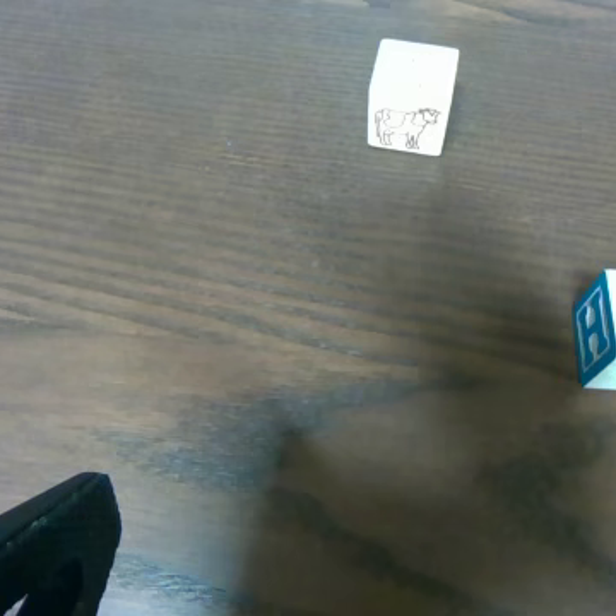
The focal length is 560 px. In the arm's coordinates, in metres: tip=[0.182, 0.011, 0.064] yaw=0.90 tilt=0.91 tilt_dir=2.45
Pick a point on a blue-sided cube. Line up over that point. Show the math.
Blue-sided cube: at (592, 315)
Spot straight below the gripper: (355, 538)
Error right in the picture ≈ 0.076 m
Error up in the picture ≈ 0.065 m
Picture right, in the arm's axes = (cos(yaw), sin(yaw)) = (cos(0.90), sin(0.90)) = (0.622, 0.783)
Picture up, in the arm's axes = (-sin(yaw), cos(yaw)) = (-0.783, 0.622)
Move = error right * picture right + error up * picture up = 0.076 * (0.622, 0.783) + 0.065 * (-0.783, 0.622) = (-0.004, 0.100) m
Goal = tip + move = (0.182, 0.011) + (-0.004, 0.100) = (0.178, 0.111) m
Length of the move = sqrt((-0.004)^2 + 0.100^2) = 0.100 m
Lined up to begin with (within 0.02 m)? 0.100 >= 0.02, so no
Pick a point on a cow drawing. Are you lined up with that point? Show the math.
Cow drawing: at (394, 122)
Spot straight below the gripper: (355, 538)
Error right in the picture ≈ 0.013 m
Error up in the picture ≈ 0.147 m
Picture right, in the arm's axes = (cos(yaw), sin(yaw)) = (cos(0.90), sin(0.90)) = (0.622, 0.783)
Picture up, in the arm's axes = (-sin(yaw), cos(yaw)) = (-0.783, 0.622)
Move = error right * picture right + error up * picture up = 0.013 * (0.622, 0.783) + 0.147 * (-0.783, 0.622) = (-0.107, 0.102) m
Goal = tip + move = (0.182, 0.011) + (-0.107, 0.102) = (0.075, 0.113) m
Length of the move = sqrt((-0.107)^2 + 0.102^2) = 0.148 m
Lined up (within 0.02 m)? 0.148 >= 0.02, so no
